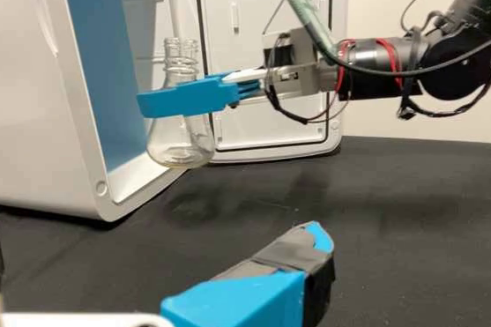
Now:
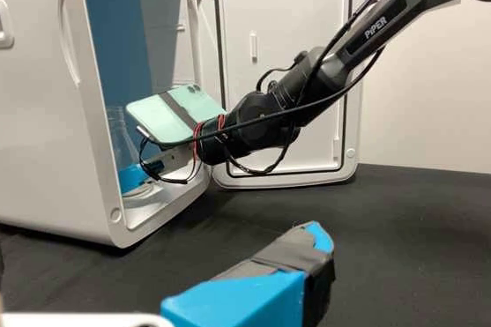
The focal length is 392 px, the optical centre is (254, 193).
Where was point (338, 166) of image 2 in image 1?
[322, 137]
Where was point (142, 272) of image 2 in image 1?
[130, 244]
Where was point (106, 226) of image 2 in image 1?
[92, 199]
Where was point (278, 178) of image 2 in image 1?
[264, 151]
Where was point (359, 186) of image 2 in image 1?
[344, 157]
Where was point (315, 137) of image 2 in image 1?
[299, 108]
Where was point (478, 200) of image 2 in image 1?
[458, 166]
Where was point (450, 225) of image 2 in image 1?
[432, 190]
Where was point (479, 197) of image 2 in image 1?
[460, 164]
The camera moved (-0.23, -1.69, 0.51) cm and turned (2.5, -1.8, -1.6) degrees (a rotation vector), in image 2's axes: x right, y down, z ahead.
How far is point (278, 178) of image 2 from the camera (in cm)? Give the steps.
Match in image 1: (264, 151)
Lens distortion: small
Without the rotation = (264, 151) rotated by (-2.5, 1.8, 1.6) degrees = (277, 169)
Parallax in y = 169 - 178 = -9 px, too small to triangulate
Depth ≈ 72.0 cm
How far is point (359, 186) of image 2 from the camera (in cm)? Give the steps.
Match in image 1: (344, 157)
Lens distortion: small
Without the rotation = (344, 157) rotated by (-2.5, 1.8, 1.6) degrees = (358, 177)
Parallax in y = 177 - 186 = -9 px, too small to triangulate
Depth ≈ 72.3 cm
